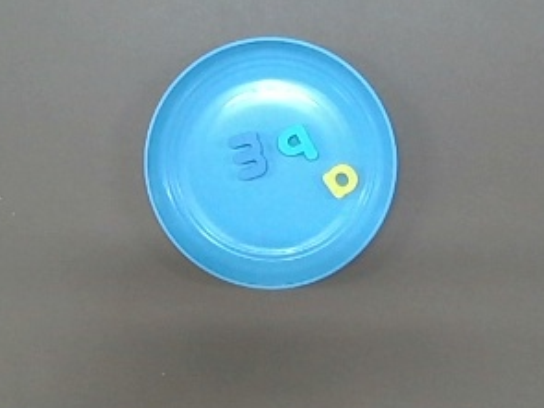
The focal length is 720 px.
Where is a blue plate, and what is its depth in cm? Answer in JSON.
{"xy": [272, 146], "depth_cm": 56.9}
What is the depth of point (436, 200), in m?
0.58
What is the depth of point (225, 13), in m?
0.57
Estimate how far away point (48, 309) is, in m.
0.60
